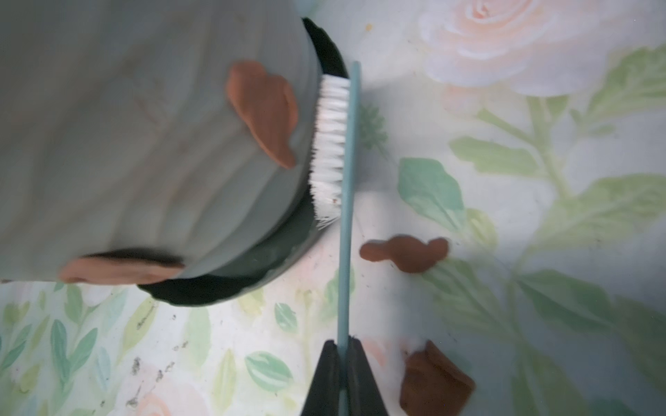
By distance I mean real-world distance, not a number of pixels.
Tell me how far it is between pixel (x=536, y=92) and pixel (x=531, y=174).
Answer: approx. 4.8 centimeters
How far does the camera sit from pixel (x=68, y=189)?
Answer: approx. 6.2 centimeters
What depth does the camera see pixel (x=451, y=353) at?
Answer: approx. 12.1 centimeters
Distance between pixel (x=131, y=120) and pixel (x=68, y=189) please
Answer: approx. 2.3 centimeters
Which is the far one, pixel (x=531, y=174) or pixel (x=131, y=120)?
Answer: pixel (x=531, y=174)
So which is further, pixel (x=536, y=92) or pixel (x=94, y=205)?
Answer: pixel (x=536, y=92)
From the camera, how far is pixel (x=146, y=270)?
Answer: approx. 8.8 centimeters
